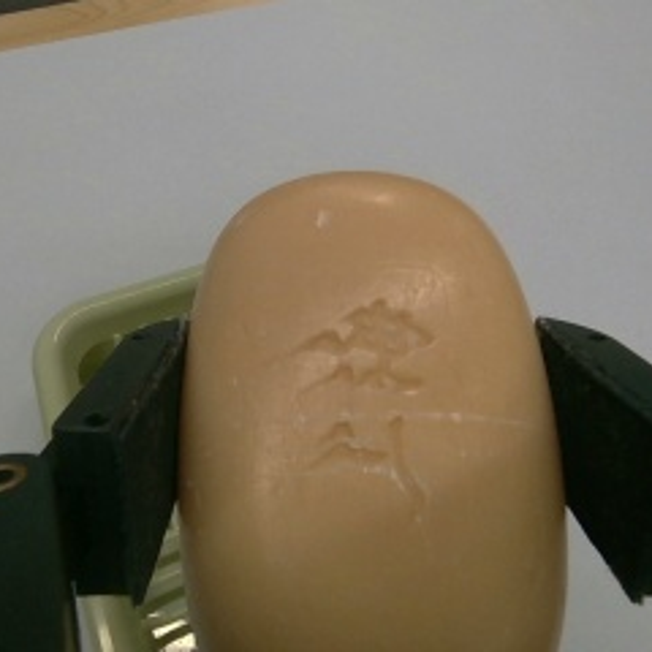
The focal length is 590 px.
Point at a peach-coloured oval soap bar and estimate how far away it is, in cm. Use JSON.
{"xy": [373, 484], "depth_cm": 7.2}
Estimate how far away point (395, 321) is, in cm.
8.0
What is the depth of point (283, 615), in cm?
7.0
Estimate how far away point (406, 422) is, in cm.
7.5
